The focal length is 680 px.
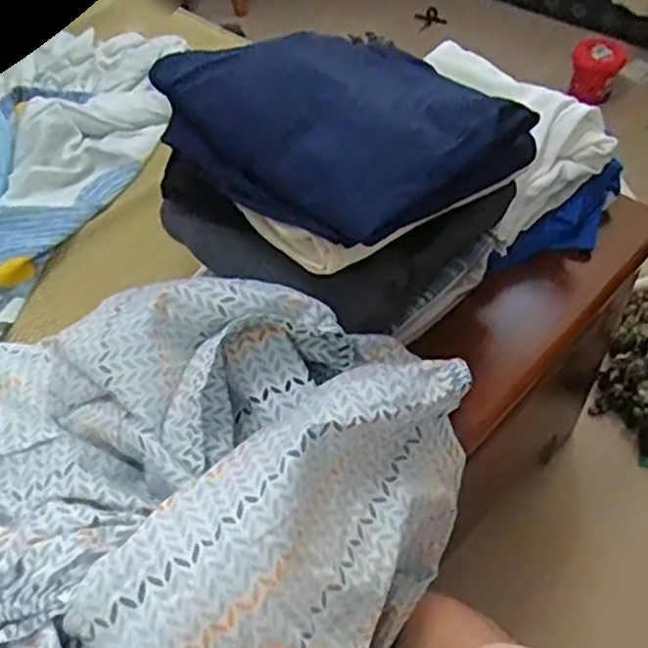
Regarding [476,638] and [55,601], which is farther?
[476,638]

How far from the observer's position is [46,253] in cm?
85.2

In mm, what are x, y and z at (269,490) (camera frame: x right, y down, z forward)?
(-38, 117, 476)

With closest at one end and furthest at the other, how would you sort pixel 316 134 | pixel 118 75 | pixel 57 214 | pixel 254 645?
pixel 254 645
pixel 316 134
pixel 57 214
pixel 118 75

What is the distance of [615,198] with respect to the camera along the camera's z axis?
2.680 feet

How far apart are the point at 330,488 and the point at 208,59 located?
385mm

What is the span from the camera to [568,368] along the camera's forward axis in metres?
1.170

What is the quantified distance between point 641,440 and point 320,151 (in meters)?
0.865

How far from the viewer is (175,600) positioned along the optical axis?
1.499 ft

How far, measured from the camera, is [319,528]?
0.511 m

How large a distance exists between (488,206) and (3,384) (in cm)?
51.2

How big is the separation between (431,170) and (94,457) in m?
0.369

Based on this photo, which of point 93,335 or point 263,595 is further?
point 93,335

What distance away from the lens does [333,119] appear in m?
0.561

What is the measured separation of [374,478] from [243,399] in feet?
0.445

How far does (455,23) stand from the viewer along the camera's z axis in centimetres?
196.0

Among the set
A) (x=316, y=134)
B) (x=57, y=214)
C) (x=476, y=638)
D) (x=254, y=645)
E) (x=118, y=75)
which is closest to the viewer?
(x=254, y=645)

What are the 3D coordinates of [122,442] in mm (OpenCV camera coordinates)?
(-167, 99, 562)

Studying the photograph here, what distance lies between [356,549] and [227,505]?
11.3 centimetres

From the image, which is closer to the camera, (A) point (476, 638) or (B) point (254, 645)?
(B) point (254, 645)

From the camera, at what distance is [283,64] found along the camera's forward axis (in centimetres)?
60.1

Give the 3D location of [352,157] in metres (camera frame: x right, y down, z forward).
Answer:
(0.023, -0.134, 0.543)

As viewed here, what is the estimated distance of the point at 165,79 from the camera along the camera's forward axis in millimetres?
592
